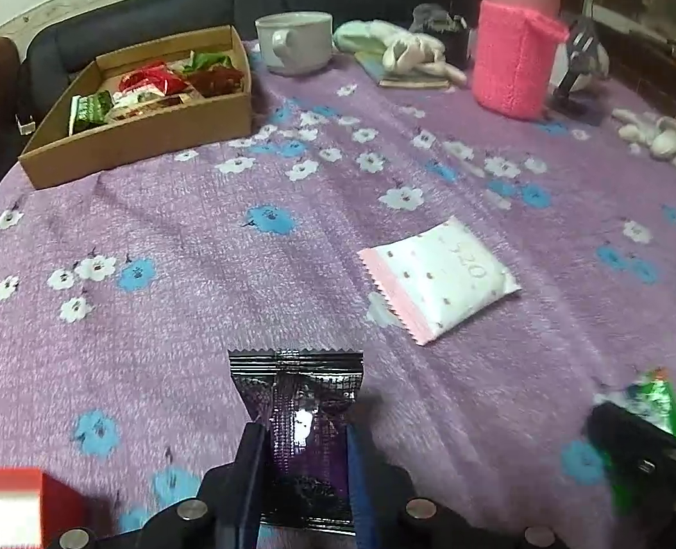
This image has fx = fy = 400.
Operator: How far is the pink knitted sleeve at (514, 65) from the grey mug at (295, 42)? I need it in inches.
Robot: 8.4 in.
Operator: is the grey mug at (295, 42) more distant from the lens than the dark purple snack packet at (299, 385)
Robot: Yes.
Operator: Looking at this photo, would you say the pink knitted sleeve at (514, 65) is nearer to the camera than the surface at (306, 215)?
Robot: No.
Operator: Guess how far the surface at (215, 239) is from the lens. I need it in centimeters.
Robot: 21.0 cm.
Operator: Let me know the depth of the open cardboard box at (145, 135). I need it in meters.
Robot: 0.264 m.
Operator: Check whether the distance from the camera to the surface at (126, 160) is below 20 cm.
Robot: No.
